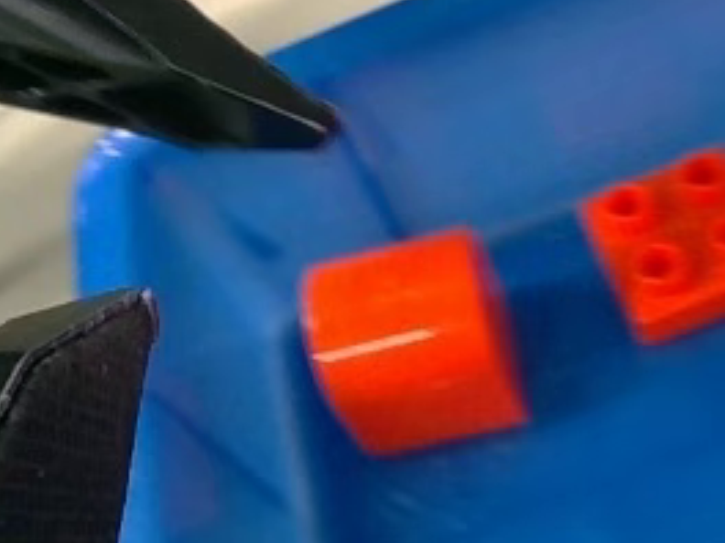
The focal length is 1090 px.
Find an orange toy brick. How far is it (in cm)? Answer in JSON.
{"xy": [407, 319], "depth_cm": 18.3}
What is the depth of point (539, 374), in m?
0.203
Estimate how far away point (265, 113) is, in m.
0.112
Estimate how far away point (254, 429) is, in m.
0.190
